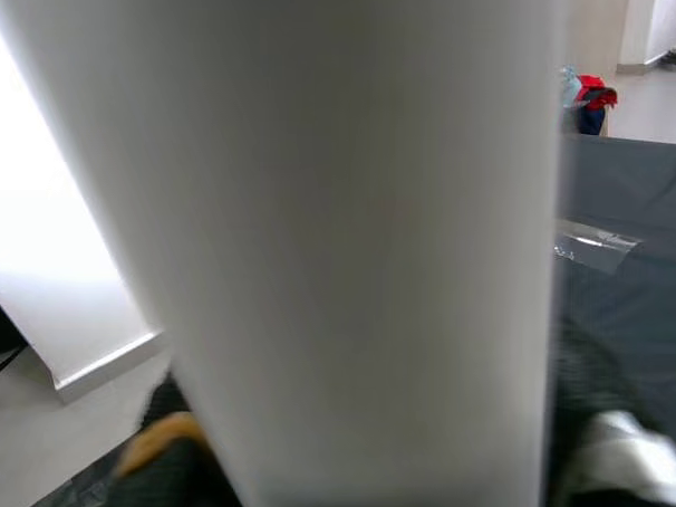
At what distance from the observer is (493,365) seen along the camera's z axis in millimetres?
61

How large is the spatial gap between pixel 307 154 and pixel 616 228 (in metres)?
0.40

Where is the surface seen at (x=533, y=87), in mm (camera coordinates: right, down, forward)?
(22, -18, 49)

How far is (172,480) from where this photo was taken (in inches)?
2.68

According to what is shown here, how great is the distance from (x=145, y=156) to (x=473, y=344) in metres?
0.05

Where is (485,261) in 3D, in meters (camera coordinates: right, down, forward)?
(0.018, 0.001, 0.054)

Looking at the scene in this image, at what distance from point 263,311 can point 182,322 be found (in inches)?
0.52

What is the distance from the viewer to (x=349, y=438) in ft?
0.21

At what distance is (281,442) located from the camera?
0.07m

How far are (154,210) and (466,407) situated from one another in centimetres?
4.9

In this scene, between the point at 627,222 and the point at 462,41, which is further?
the point at 627,222

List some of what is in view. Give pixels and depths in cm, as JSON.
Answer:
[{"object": "leg", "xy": [341, 241], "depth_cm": 5.1}]

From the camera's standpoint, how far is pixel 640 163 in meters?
0.46

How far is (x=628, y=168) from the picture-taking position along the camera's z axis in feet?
1.50

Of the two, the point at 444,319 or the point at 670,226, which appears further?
the point at 670,226

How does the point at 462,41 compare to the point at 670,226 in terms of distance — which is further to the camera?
the point at 670,226

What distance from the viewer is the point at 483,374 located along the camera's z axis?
0.201ft

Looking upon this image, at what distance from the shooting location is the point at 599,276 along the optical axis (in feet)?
1.07
